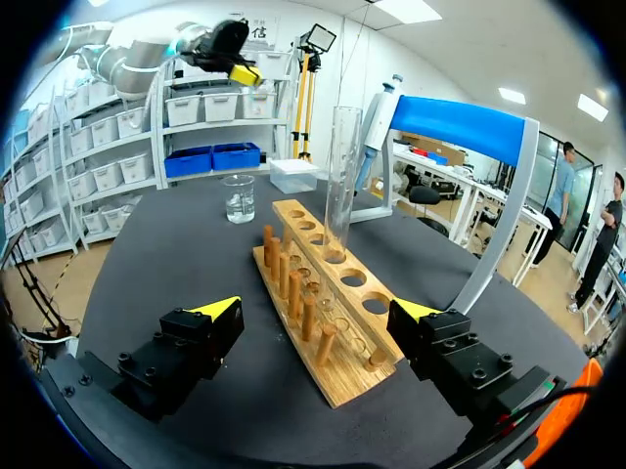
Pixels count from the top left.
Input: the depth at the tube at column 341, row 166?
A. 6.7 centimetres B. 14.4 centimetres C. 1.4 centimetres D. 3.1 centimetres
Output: B
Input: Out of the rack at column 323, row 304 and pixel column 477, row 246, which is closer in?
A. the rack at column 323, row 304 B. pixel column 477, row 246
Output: A
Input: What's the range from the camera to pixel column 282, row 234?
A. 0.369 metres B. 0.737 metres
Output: A
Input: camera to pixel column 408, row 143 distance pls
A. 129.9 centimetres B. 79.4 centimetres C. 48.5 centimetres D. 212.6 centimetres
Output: D
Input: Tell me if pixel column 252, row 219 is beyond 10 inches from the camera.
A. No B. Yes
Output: B
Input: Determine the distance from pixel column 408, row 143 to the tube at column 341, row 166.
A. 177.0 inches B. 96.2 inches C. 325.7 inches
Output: B
